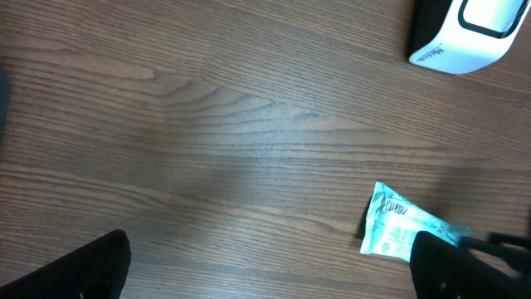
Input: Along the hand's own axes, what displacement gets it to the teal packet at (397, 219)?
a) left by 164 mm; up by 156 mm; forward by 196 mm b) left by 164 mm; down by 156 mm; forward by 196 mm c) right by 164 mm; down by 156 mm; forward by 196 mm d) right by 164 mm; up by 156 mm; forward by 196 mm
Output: c) right by 164 mm; down by 156 mm; forward by 196 mm
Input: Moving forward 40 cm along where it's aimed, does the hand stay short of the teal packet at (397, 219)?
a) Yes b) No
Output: b) No
